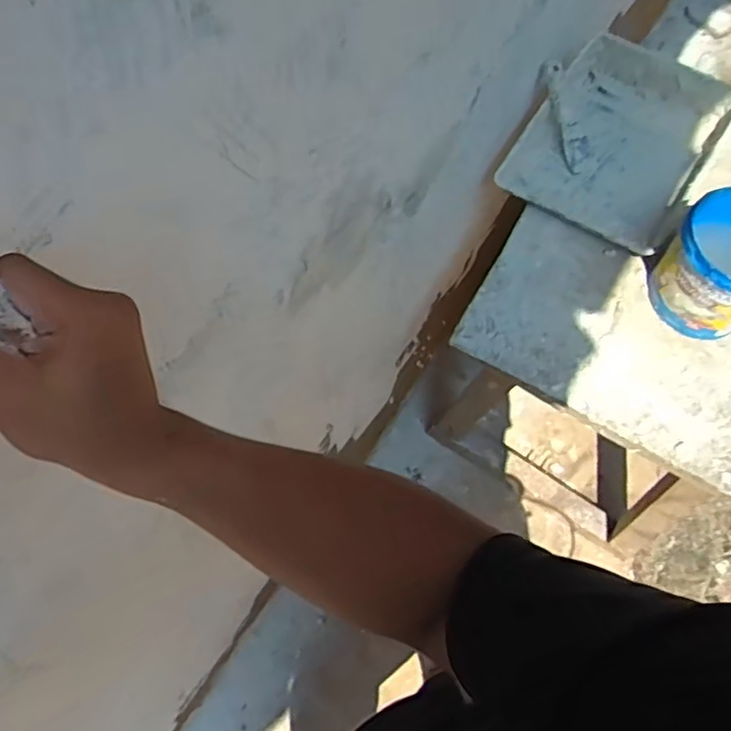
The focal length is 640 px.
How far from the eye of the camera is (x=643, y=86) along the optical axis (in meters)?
1.091

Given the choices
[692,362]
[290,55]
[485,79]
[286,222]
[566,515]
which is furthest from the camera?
[566,515]

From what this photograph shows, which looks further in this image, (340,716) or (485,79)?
(340,716)

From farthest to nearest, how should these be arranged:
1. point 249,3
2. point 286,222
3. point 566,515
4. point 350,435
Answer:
point 566,515, point 350,435, point 286,222, point 249,3

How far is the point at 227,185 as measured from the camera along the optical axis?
47.1cm

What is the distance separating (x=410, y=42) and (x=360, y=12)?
0.119 meters

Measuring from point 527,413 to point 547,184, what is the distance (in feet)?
1.871

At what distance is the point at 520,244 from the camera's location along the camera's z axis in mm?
1005

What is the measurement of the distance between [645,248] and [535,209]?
178mm

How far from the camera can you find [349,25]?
1.614ft

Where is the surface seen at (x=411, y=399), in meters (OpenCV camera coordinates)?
(0.100, 0.071, 1.376)

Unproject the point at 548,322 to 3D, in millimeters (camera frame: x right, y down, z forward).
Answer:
(276, -65, 953)

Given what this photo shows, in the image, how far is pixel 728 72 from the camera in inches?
75.31

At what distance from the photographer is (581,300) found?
0.965 metres

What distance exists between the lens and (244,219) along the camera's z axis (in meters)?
0.515

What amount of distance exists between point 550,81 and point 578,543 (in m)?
0.902

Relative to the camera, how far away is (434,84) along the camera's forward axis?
0.706 meters

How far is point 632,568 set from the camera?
1.339 meters

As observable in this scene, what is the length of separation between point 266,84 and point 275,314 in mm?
254

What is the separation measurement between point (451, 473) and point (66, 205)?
1.148m

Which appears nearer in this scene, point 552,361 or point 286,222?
point 286,222

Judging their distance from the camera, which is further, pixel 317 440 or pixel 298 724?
pixel 298 724

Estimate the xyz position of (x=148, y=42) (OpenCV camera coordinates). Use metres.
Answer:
(-0.115, -0.172, 0.335)
